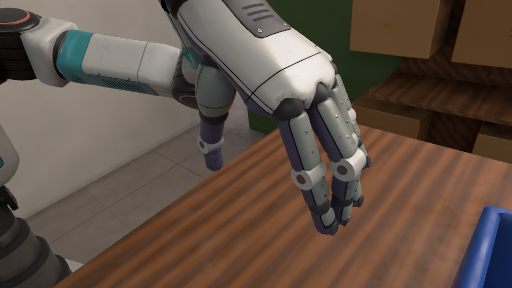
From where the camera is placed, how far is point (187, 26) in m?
0.188

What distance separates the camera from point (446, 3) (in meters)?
1.053

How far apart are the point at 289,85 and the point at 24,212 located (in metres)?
2.074

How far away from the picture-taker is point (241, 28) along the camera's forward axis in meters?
0.174

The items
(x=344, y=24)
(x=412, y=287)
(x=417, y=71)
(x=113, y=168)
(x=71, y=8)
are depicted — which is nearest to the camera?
(x=412, y=287)

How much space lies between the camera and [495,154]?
1.082 metres

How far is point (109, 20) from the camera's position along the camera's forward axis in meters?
1.759

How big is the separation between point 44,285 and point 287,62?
2.714ft

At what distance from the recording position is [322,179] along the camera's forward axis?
18.2 centimetres

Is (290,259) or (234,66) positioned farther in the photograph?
(290,259)

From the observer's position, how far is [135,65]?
48.7 cm

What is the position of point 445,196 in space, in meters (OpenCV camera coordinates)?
(0.348, 0.096, 0.559)

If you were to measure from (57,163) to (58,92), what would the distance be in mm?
414

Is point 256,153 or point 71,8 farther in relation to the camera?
point 71,8

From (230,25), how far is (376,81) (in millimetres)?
1504

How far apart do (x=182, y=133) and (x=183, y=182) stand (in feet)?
2.072

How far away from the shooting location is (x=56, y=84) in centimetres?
53.1

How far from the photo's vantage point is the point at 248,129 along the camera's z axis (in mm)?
2351

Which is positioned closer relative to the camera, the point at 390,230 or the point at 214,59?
the point at 214,59

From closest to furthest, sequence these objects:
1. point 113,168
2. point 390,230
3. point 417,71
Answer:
point 390,230 < point 417,71 < point 113,168

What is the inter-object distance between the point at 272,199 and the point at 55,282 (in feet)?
1.899

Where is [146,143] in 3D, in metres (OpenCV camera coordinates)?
(-0.786, -0.004, 2.184)

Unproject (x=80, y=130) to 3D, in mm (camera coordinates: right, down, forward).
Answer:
(-1045, -80, 1812)
